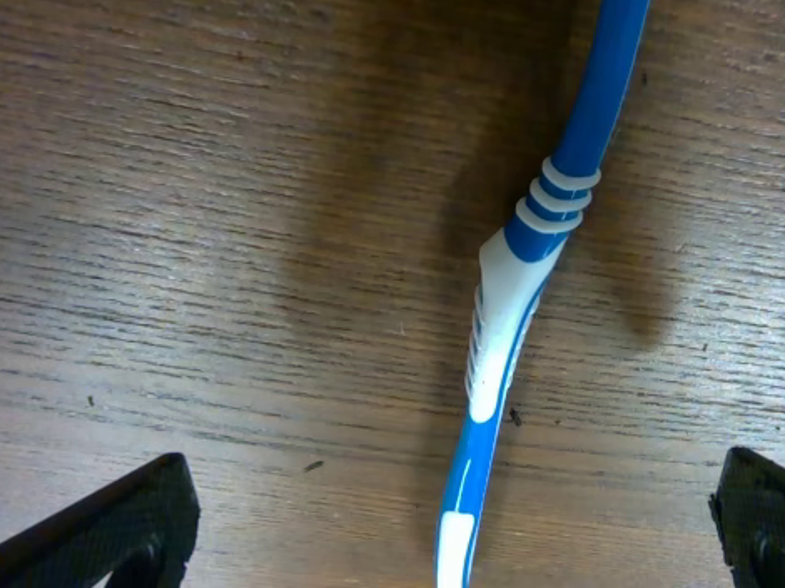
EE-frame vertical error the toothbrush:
42 mm up
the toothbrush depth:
79 mm
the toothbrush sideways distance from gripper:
9 mm to the right
